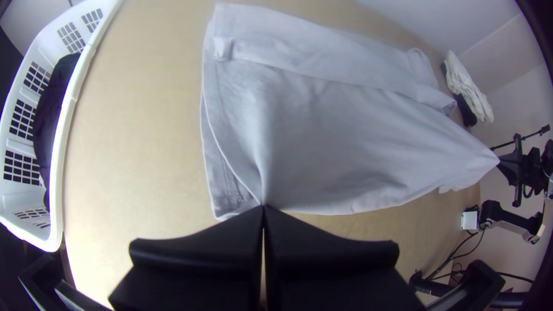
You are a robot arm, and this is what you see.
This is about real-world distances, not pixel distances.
Between the point at 374,37 and the point at 121,214, the distance is 61.5 cm.
The distance separating the point at 362,16 and the point at 168,222 is roughly 62.2 cm.
Looking through the camera, the point at 169,121 is about 22.6 cm away.
The estimated depth of the point at 374,37 from the camera is 37.1 cm.
